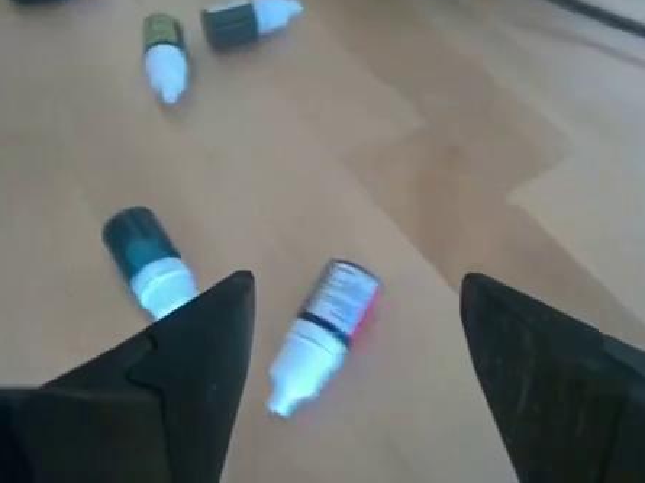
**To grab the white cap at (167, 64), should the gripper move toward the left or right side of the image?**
left

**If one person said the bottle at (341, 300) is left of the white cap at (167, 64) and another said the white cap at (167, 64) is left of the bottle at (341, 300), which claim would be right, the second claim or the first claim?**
the second claim

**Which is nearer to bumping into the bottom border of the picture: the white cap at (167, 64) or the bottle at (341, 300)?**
the bottle

